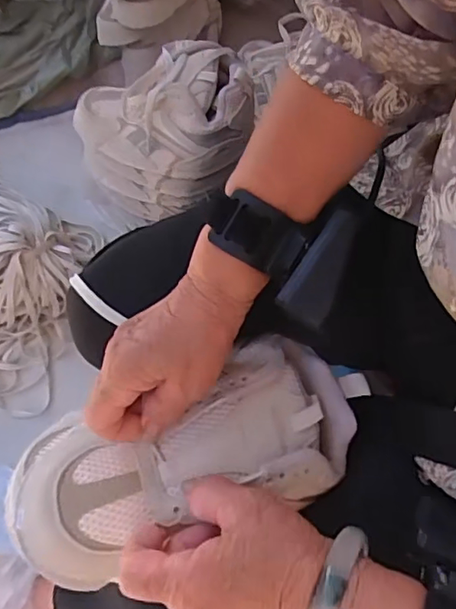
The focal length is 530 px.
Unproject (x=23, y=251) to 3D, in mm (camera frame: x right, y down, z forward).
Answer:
(-265, -72, 715)

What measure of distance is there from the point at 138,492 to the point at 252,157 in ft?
0.70

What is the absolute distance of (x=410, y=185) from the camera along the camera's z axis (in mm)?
348

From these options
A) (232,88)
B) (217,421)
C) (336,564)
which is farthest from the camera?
(232,88)

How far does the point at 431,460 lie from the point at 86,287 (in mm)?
268

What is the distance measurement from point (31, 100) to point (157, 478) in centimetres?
73.2

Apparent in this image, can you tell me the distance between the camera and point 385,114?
0.28 m

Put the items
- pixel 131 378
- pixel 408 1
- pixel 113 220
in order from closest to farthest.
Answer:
pixel 408 1, pixel 131 378, pixel 113 220

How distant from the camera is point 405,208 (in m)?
0.34

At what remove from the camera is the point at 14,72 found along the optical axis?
888mm

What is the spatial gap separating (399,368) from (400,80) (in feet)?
0.60

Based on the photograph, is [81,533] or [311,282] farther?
[81,533]

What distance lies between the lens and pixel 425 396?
13.03 inches

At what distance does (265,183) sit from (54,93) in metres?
0.71

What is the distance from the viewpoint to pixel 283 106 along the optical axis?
0.29m

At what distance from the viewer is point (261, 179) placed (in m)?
0.30

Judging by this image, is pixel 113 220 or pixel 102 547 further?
pixel 113 220

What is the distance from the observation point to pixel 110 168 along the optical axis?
24.24 inches

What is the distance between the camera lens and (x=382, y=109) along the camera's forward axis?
280mm

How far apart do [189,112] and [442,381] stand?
33.9 centimetres

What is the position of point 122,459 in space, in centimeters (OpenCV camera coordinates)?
(-6.4, 9.4, 35.9)

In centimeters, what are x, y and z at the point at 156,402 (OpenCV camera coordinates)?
(-4.2, 5.7, 34.3)

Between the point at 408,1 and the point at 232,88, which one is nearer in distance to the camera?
the point at 408,1
